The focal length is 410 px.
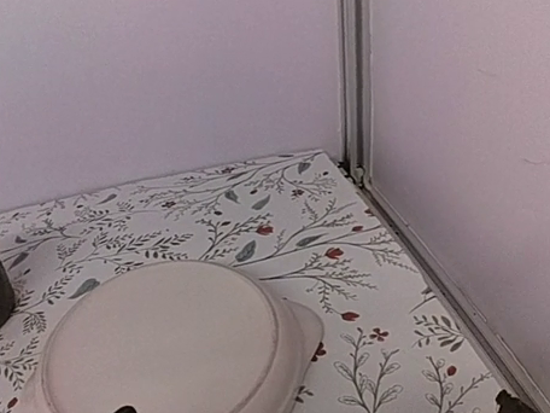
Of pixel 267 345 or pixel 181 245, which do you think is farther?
pixel 181 245

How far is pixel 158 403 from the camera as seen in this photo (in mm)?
202

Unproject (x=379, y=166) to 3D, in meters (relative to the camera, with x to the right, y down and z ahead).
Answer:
(0.131, -0.051, 0.505)

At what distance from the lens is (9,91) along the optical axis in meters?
0.423

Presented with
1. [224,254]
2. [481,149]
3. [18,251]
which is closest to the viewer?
[481,149]

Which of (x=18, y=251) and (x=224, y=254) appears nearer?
(x=224, y=254)

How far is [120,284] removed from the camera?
0.960 feet

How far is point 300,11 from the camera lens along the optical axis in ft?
1.491

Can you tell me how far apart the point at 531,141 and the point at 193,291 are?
24.8 centimetres

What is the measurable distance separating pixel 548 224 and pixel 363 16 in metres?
0.325

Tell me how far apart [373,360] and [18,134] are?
1.577ft

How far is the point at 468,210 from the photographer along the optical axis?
0.319m

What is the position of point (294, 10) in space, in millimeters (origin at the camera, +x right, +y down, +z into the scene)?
(20, -233, 452)

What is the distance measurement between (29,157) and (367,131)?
0.438 m

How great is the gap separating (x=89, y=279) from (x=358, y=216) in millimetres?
260

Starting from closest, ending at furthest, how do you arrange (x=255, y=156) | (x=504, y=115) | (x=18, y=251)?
(x=504, y=115)
(x=18, y=251)
(x=255, y=156)

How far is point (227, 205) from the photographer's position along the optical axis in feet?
1.421

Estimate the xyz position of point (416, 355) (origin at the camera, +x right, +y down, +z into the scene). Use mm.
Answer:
(90, 96, 241)

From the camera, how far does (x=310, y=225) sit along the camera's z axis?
386 mm

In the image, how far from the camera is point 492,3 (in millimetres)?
228

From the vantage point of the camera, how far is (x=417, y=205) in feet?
1.364

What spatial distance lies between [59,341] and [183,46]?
0.345 m

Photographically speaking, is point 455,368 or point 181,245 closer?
point 455,368
